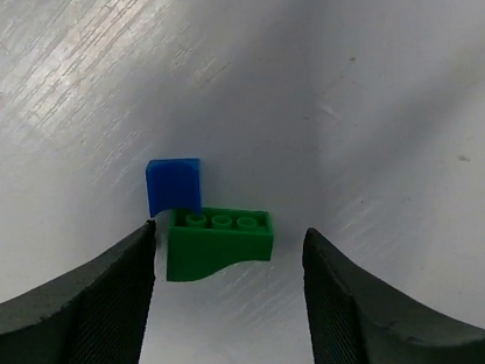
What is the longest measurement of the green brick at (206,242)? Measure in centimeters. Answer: 3.1 cm
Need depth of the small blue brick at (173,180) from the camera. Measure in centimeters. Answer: 13.9 cm
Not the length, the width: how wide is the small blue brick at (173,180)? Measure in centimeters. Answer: 1.6 cm
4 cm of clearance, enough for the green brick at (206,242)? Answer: yep
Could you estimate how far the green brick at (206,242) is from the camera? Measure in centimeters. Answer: 13.7 cm
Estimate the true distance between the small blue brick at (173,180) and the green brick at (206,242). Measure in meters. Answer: 0.021 m
